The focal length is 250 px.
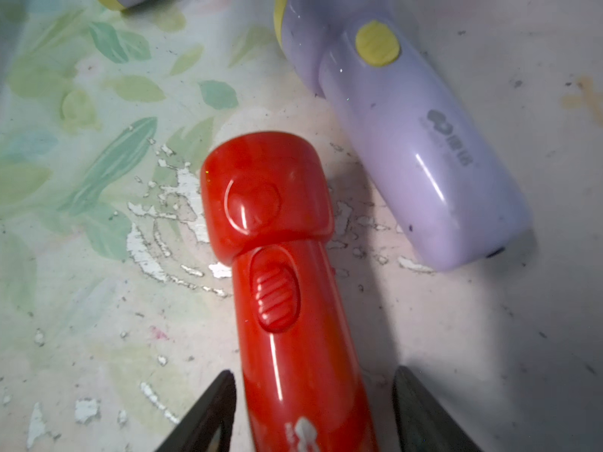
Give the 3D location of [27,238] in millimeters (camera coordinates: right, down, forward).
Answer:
(-146, 7, 138)

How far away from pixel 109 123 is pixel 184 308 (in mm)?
112

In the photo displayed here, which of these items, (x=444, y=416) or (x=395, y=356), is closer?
(x=444, y=416)

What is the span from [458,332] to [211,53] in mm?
184

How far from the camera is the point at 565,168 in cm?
10.9

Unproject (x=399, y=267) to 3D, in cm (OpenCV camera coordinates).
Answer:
(4.2, 1.7, 10.7)

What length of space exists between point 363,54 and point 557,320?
0.389 feet

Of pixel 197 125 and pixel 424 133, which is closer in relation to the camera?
pixel 424 133

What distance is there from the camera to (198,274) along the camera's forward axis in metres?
0.12

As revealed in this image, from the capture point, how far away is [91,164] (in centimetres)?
14.4

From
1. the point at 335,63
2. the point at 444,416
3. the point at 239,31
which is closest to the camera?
the point at 444,416

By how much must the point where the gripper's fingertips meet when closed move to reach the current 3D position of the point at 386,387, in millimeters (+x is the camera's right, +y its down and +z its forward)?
(30, 4, 2)

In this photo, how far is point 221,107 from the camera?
0.14 m

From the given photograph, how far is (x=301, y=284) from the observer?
0.08 metres

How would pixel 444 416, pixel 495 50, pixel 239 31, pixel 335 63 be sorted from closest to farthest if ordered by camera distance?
1. pixel 444 416
2. pixel 335 63
3. pixel 495 50
4. pixel 239 31

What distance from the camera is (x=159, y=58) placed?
0.16 meters

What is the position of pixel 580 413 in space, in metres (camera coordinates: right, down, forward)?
(0.100, 0.063, 0.087)

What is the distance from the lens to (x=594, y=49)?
0.12 meters

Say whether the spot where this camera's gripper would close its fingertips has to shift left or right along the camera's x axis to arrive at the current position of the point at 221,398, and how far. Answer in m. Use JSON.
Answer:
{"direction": "left", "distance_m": 0.027}

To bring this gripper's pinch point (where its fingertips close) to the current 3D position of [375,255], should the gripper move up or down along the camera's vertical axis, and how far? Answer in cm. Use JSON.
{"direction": "up", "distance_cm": 4.1}

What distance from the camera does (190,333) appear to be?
0.11 meters

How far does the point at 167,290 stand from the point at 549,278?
16.3cm

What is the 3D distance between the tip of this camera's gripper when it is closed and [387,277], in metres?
0.05

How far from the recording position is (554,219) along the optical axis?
10.4 cm

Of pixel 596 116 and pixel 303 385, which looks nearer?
pixel 303 385

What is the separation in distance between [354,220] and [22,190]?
0.606 ft

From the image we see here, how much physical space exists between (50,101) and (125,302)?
0.13 meters
